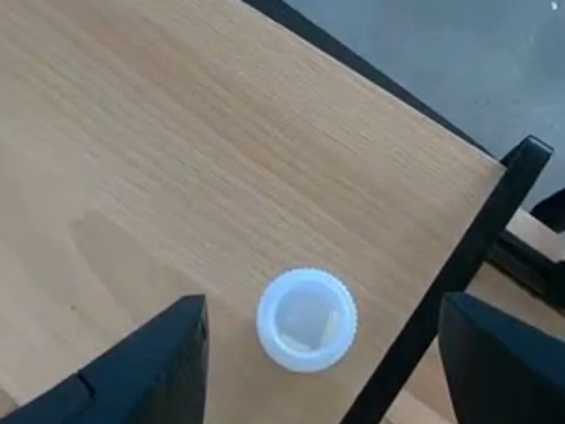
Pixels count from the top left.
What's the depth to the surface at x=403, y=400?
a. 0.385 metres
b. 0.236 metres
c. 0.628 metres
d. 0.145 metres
a
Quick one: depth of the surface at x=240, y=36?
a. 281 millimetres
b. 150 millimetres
a
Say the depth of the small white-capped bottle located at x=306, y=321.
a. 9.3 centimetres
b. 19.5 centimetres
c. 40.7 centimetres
b
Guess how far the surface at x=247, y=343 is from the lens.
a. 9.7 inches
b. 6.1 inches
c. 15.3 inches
a
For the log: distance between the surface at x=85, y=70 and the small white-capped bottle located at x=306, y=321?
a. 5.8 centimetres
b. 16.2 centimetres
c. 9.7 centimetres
b
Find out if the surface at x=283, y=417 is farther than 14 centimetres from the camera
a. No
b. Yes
b
